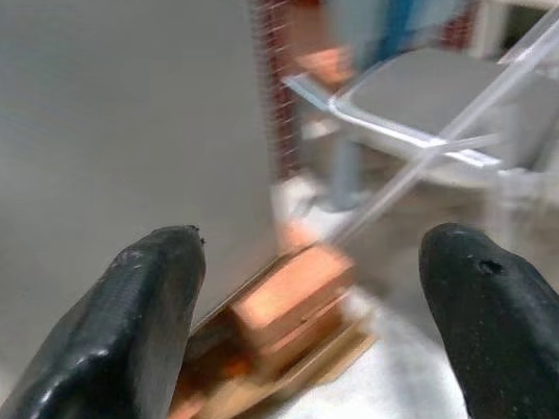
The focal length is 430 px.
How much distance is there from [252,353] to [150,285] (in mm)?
798

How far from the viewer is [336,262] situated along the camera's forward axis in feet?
2.595

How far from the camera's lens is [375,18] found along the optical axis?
2.845 ft

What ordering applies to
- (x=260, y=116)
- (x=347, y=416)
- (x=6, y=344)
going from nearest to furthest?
1. (x=6, y=344)
2. (x=260, y=116)
3. (x=347, y=416)

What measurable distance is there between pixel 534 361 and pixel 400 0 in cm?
93.2

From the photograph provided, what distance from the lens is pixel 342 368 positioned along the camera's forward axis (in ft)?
2.697

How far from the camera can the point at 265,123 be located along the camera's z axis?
591 mm

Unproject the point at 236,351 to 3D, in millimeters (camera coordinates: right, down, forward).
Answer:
(-89, 292, 860)

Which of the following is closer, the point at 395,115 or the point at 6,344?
the point at 6,344

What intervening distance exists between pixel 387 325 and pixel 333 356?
14.4 centimetres

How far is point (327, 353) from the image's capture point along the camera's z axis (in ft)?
2.640

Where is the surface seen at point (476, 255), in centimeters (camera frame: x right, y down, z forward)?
(3.6, 0.9, 7.8)

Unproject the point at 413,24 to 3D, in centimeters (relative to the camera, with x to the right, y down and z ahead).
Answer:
(27.7, -38.3, 88.2)

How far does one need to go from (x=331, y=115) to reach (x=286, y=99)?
0.948 feet

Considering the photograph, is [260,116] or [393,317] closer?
[260,116]

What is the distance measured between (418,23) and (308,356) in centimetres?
71.1

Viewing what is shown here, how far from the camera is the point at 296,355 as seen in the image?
0.789 metres

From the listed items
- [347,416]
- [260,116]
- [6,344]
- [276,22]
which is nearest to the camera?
[6,344]

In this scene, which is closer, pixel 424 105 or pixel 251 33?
pixel 251 33

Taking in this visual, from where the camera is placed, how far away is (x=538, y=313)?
0.205 feet

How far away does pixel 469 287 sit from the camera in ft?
0.250

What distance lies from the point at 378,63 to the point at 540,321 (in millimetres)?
955

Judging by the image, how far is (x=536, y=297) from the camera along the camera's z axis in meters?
0.065
